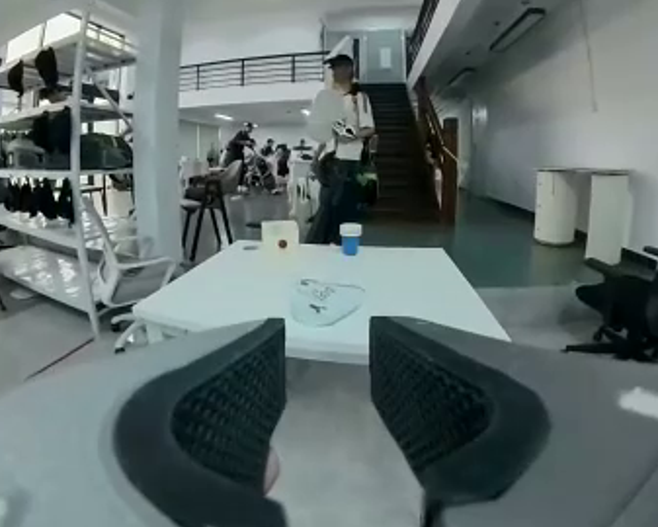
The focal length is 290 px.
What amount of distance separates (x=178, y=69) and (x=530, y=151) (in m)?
4.05

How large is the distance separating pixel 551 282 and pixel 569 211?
3.554 ft

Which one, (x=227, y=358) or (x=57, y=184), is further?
(x=57, y=184)

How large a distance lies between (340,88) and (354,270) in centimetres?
168.2

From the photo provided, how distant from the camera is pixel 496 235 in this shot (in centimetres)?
294.2

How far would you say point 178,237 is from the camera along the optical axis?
205.9cm

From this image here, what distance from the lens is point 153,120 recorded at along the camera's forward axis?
1.57 m

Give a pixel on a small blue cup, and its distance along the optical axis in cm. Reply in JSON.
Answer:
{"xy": [350, 241], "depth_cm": 100.8}

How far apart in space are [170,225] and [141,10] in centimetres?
158.1

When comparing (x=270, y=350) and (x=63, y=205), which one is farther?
(x=63, y=205)

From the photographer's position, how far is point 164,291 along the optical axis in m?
0.72

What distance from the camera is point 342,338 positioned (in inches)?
22.98

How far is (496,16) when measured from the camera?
2.39 meters

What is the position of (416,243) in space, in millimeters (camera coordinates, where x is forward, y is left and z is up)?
(2799, -842, 176)

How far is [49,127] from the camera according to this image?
117.5 cm

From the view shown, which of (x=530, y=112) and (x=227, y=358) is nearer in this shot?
(x=227, y=358)

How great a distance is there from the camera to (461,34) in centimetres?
286.3

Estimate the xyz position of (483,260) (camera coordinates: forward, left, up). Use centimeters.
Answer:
(230.4, -125.2, -2.3)
